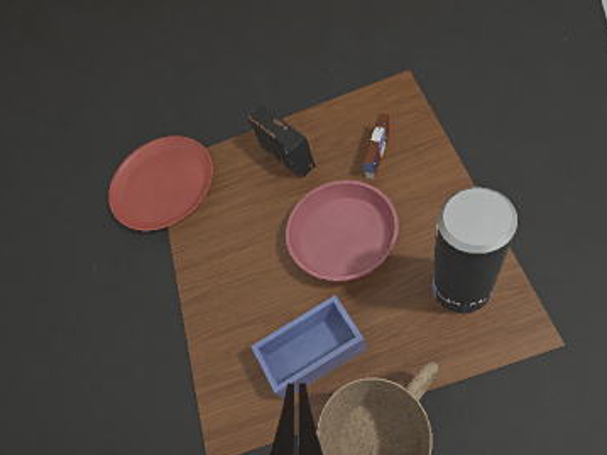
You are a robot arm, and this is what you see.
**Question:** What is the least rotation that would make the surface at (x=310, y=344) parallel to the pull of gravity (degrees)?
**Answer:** 89 deg

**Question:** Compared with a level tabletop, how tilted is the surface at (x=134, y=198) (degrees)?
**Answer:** 0 deg

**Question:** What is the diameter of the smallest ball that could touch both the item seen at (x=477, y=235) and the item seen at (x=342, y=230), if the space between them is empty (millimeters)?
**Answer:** 44 millimetres

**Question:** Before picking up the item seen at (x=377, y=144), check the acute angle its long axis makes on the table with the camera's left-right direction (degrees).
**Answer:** 72 deg

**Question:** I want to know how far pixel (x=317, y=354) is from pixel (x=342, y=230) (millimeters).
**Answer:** 132 millimetres

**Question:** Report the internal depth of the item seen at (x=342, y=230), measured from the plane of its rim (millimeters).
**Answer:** 18 millimetres

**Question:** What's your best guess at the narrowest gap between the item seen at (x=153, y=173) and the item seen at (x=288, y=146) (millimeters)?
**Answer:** 61 millimetres

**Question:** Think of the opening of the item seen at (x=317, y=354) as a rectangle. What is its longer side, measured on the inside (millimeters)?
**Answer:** 81 millimetres

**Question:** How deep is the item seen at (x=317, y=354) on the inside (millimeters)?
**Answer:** 30 millimetres

